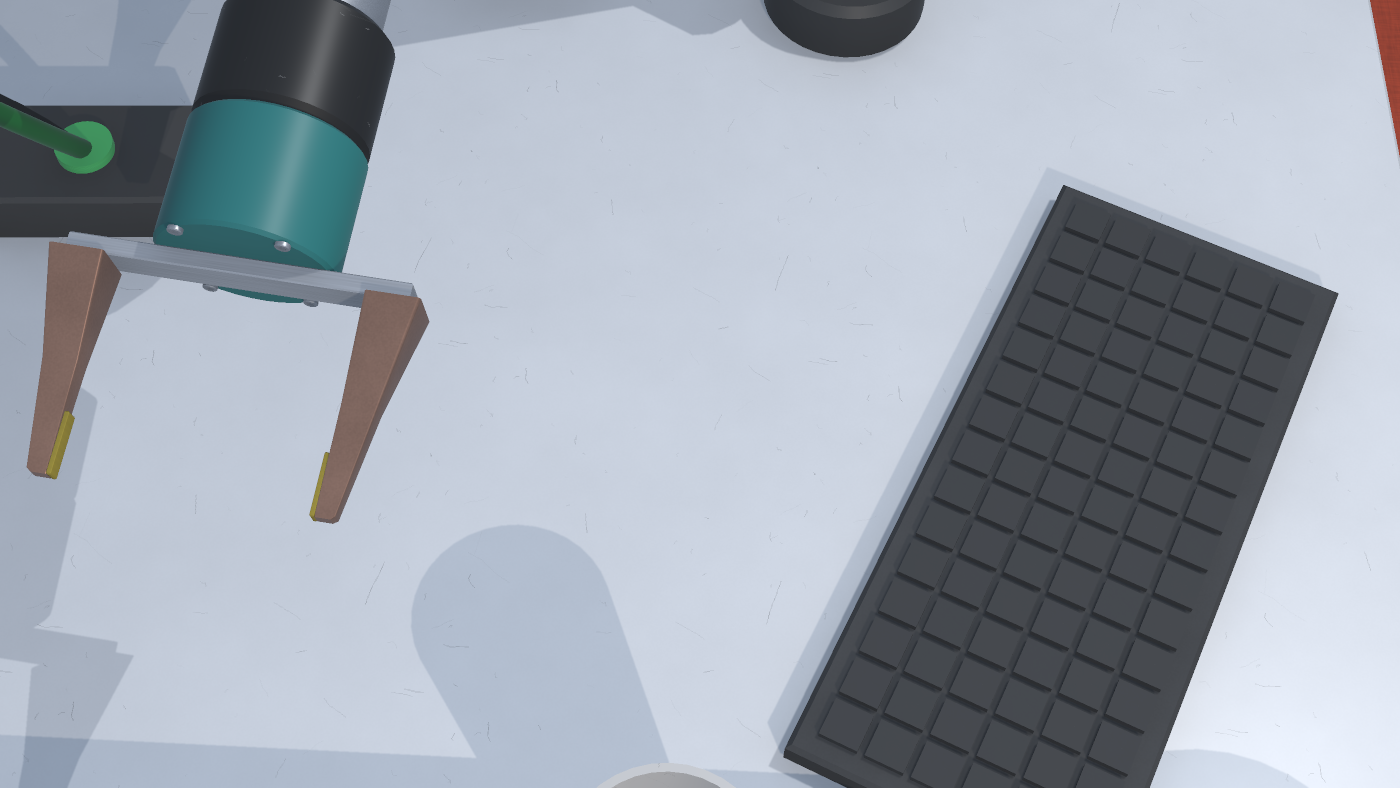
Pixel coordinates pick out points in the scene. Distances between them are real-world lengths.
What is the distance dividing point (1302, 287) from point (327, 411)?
42.9cm

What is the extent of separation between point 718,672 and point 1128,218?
284 mm

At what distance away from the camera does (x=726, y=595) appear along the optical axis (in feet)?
2.449

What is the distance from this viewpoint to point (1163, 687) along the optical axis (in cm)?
71.6

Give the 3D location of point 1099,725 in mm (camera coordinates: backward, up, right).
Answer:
(-707, -127, 153)

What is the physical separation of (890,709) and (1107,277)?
8.96 inches

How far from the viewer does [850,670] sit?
0.713 meters

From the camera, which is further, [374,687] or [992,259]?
[992,259]

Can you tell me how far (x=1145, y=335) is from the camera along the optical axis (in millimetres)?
796

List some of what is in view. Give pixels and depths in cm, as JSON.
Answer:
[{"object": "keyboard", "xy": [1071, 518], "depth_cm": 74.9}]

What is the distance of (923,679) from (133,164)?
410 mm

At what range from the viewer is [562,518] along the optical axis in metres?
0.762

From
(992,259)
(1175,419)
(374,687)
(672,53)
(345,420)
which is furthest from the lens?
(672,53)

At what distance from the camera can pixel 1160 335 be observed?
79.5cm

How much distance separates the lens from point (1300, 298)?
80.7 centimetres

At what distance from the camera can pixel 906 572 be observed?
0.735 meters

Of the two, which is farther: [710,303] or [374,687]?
[710,303]

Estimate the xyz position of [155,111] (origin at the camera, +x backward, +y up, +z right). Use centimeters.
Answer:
(-82.9, 12.7, -24.5)
